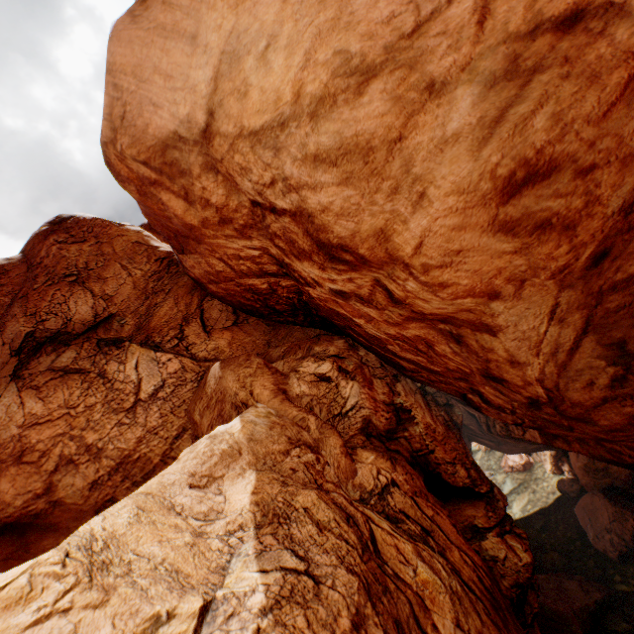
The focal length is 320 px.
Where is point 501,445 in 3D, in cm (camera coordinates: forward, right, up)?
(1839, 1072, -744)

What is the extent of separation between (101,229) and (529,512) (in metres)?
38.7

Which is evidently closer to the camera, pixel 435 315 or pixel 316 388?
pixel 435 315

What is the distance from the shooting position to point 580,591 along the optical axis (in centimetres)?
1894

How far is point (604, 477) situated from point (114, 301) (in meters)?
33.2

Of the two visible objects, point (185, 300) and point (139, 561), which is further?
point (185, 300)

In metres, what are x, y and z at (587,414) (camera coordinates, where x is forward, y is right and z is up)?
(8.74, 7.47, -2.69)

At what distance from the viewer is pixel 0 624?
16.7ft

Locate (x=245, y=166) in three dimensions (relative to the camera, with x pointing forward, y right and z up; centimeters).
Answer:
(854, -193, 404)

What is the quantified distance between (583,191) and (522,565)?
12624 millimetres

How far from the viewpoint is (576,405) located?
28.5 feet

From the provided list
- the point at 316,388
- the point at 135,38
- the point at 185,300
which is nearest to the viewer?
the point at 135,38

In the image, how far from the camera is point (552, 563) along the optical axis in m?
22.0

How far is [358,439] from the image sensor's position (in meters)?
11.7

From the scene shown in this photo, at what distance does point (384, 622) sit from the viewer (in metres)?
5.65

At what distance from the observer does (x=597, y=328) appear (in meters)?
7.55

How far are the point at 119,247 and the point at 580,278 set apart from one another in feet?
73.5

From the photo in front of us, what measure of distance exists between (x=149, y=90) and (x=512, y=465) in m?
38.9

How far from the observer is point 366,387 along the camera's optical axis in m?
13.1

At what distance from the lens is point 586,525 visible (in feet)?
68.9

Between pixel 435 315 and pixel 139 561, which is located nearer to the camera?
pixel 139 561

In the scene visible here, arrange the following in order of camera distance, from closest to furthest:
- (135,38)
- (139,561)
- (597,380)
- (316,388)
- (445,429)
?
(139,561) < (597,380) < (135,38) < (316,388) < (445,429)

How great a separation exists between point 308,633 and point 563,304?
8523mm
